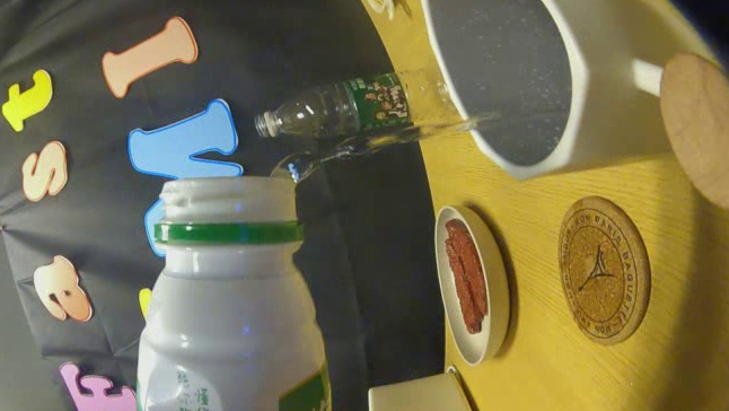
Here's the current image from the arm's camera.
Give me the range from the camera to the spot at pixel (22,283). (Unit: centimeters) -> 79.4cm
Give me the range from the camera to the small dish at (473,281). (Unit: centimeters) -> 33.7cm
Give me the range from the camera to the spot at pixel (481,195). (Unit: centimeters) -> 34.0cm
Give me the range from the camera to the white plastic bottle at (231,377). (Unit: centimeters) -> 6.6cm
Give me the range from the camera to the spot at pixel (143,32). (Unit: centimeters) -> 77.6cm
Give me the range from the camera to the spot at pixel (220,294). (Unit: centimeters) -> 7.1cm
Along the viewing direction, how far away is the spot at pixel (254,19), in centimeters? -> 77.8cm
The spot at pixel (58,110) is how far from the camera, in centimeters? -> 79.0cm
